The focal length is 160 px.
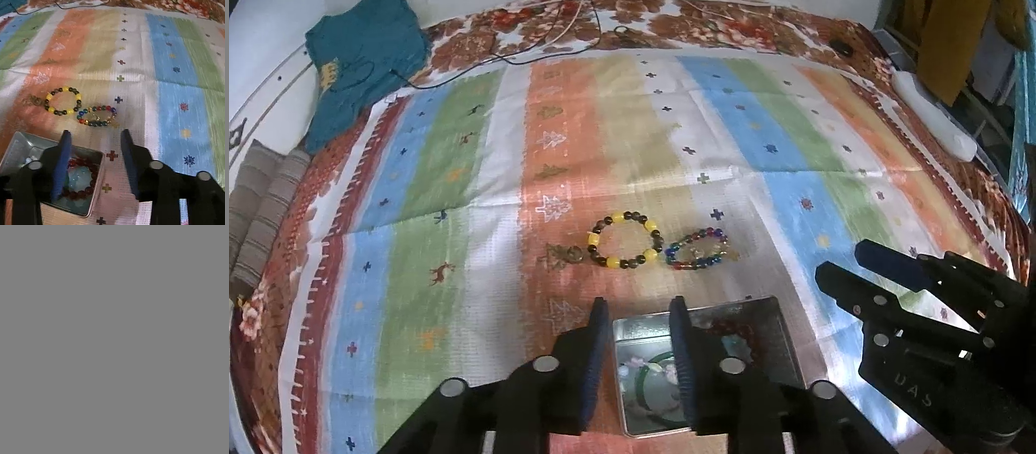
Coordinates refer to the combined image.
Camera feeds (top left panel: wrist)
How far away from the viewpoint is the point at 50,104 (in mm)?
326

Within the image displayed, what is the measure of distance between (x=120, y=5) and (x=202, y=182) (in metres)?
0.736

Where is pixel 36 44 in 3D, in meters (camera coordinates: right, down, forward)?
(-0.241, -0.214, 0.442)

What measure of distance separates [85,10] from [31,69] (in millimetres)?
375

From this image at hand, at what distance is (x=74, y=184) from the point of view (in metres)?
0.236

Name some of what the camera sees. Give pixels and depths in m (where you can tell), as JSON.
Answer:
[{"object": "metal tin", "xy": [12, 147], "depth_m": 0.209}, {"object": "yellow-and-dark bead bracelet", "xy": [63, 100]}, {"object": "multicolour bead bracelet", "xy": [97, 116]}, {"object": "red bead bracelet", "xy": [87, 190]}]

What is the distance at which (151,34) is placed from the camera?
1.549 ft

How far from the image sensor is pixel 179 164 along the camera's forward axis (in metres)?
0.260

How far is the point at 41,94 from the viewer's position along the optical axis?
0.338 meters

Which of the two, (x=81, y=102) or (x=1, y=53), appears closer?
(x=81, y=102)

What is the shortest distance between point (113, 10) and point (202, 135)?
56.3cm

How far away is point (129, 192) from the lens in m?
0.233

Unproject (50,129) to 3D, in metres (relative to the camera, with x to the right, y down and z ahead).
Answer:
(-0.118, 0.034, 0.296)

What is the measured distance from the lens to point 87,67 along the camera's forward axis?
380 millimetres

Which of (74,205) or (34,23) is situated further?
(34,23)

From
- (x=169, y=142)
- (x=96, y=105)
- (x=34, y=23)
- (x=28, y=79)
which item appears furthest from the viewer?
(x=34, y=23)

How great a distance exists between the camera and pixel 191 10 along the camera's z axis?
0.605m

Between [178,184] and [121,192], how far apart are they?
184mm
